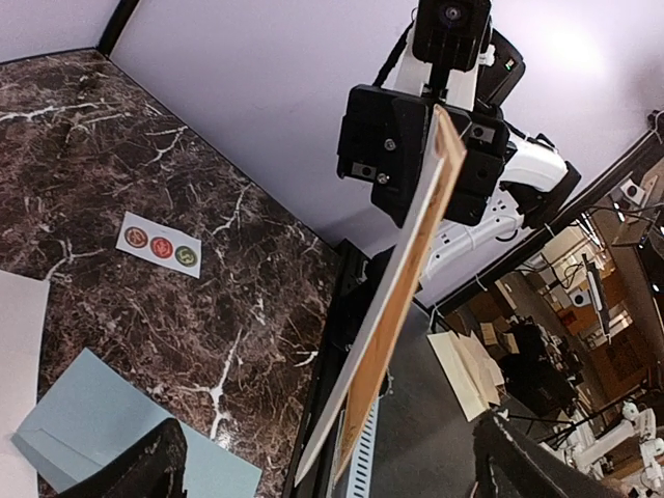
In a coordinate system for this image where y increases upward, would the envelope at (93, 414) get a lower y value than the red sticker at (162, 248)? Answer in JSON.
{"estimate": "yes"}

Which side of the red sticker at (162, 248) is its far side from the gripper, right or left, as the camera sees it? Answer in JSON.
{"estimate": "left"}

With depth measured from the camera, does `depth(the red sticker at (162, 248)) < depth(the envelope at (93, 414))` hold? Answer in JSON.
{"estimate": "no"}

